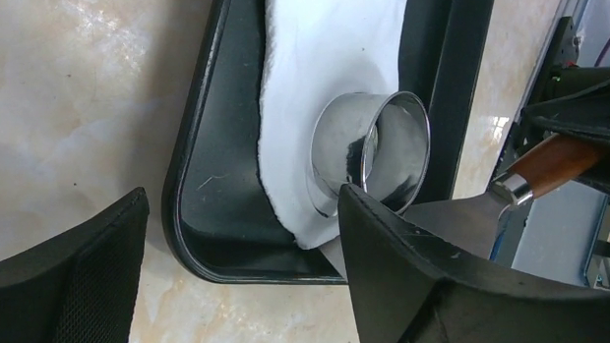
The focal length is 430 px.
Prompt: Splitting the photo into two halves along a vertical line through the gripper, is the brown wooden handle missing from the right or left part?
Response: left

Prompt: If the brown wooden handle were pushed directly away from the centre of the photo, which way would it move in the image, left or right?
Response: right

